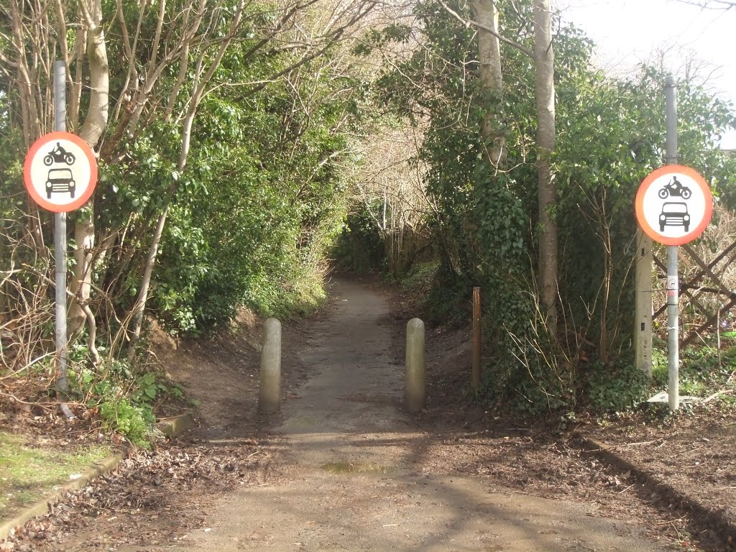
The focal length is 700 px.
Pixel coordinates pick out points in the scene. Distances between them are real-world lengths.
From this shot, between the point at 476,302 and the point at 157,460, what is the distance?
4.82 meters

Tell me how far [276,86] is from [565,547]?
12.4m

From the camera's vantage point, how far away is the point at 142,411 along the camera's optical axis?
25.8 feet

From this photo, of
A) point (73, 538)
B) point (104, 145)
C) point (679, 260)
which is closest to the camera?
point (73, 538)

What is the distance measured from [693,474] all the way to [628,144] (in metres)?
3.88

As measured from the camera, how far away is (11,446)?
641cm

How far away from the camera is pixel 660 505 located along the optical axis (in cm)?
562

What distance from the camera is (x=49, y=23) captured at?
909 centimetres

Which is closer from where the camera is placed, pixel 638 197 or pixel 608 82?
pixel 638 197

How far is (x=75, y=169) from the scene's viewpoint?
7.31 m

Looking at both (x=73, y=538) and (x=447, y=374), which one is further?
(x=447, y=374)

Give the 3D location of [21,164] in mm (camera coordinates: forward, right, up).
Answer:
(8328, -4110, 1316)

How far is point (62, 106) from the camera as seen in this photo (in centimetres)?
755

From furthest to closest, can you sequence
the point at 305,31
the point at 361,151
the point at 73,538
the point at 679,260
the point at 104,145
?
the point at 361,151
the point at 305,31
the point at 679,260
the point at 104,145
the point at 73,538

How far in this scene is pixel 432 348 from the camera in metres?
15.1

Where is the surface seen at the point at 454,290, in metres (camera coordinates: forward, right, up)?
(17.70, 2.18, -0.35)

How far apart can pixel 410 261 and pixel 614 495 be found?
28470 mm

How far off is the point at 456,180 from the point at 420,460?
16.5ft

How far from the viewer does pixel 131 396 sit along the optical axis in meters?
8.00

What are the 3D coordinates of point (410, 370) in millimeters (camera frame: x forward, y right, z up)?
(9492, 578, -1277)

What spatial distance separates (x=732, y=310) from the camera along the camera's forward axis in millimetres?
10156

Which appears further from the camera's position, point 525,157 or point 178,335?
point 178,335

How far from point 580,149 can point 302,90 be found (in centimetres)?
911
